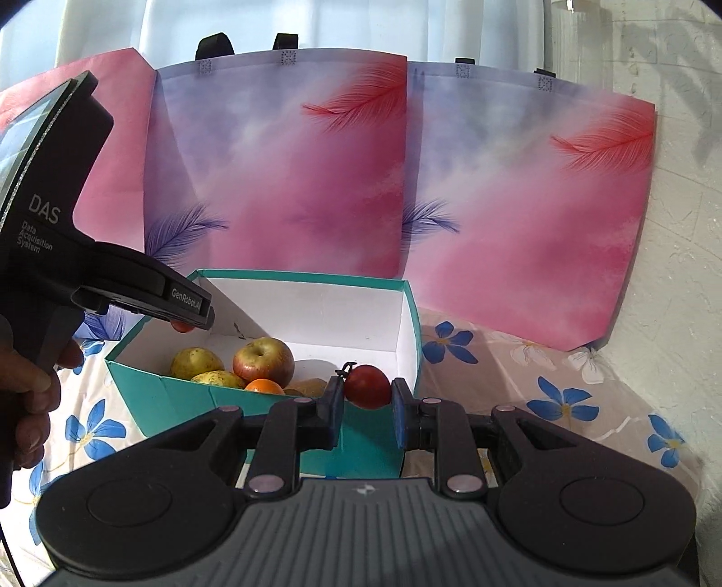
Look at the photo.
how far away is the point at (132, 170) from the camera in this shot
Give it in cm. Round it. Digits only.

36

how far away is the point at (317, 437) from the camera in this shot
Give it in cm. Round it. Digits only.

9

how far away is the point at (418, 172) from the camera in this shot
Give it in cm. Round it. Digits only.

48

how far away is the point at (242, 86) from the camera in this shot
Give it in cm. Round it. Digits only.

36

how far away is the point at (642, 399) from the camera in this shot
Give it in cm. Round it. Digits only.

35

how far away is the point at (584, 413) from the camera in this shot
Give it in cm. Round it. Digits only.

34

